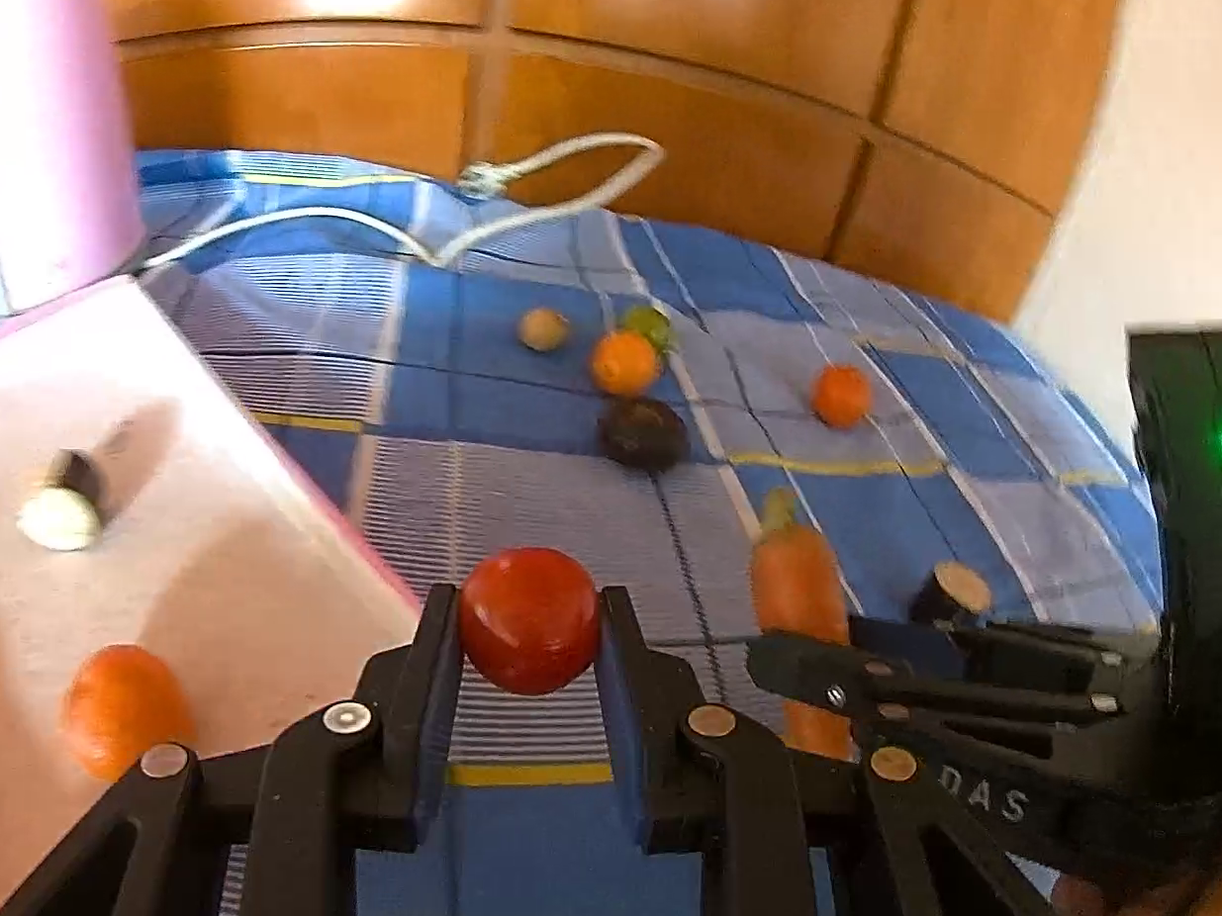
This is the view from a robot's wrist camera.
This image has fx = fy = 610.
Does the red tomato stretch wider than 0.5 inches? Format: JSON
Answer:
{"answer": true}
In this picture, how far from the camera is the pink-edged box, in inches? Format: JSON
Answer:
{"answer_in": 7.7}
Which is farther out, the carrot or the red tomato? Format: JSON
Answer:
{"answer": "carrot"}
For this image, determine the depth of the tangerine located at 126,702. Measure in inches. Format: JSON
Answer:
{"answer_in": 4.8}
